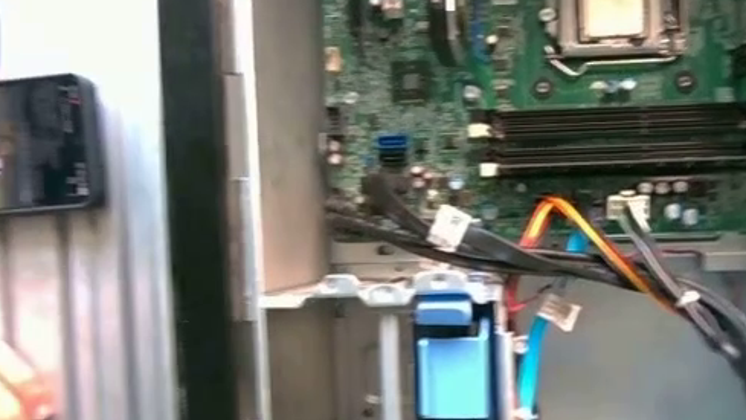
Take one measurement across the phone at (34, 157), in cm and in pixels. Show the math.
Real size ≈ 7.7 cm
Opposite edges: (27, 80), (39, 211)
Size in the image = √((39 - 27)² + (211 - 80)²) = 132 px
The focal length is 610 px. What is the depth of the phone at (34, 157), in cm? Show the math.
Distance from the camera = focal length · real size / size in the image = 610 · 7.7 / 132 = 35.6 cm
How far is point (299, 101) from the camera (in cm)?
29.4
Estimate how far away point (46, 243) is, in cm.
36.8
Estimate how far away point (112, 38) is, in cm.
35.7
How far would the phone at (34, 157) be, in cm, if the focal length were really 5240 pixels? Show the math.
Distance from the camera = focal length · real size / size in the image = 5240 · 7.7 / 132 = 305.7 cm
